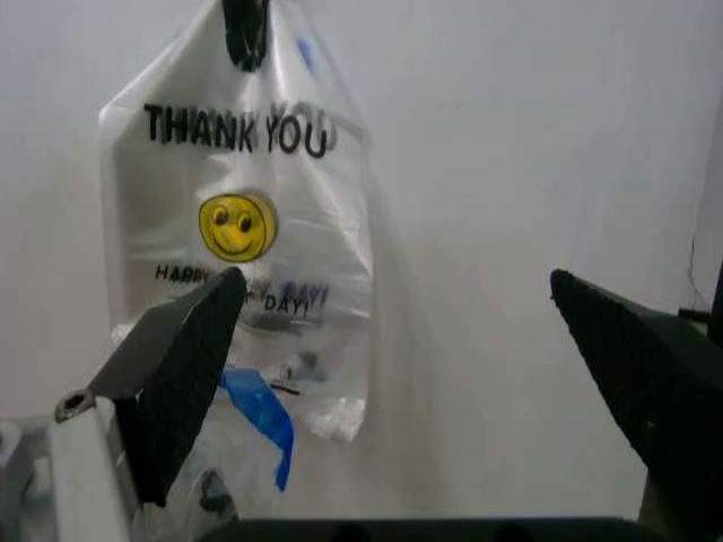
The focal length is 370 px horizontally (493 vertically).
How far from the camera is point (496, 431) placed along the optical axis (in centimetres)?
44.4

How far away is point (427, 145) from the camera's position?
41.6cm

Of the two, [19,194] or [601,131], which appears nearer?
[601,131]

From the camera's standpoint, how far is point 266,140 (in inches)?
16.22

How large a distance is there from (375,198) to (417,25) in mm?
149

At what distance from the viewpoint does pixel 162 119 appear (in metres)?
0.41

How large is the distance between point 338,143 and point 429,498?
34.6 cm

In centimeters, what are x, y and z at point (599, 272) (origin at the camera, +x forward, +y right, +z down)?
(40.9, 27.5, -0.1)

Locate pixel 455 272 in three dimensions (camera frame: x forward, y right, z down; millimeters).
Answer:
(428, 116, -1)

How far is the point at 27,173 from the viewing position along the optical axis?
0.48 meters

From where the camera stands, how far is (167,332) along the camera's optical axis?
8.3 centimetres

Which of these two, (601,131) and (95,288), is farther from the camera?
(95,288)

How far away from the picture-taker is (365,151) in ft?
1.39

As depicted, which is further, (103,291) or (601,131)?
(103,291)

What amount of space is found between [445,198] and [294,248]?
177 mm

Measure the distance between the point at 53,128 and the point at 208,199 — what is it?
0.736ft

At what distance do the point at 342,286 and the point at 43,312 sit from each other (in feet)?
1.42

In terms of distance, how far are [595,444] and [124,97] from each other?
610mm

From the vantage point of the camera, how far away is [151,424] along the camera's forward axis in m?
0.07

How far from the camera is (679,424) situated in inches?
2.96

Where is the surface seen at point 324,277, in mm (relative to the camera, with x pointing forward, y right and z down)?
(394, -34, 3)
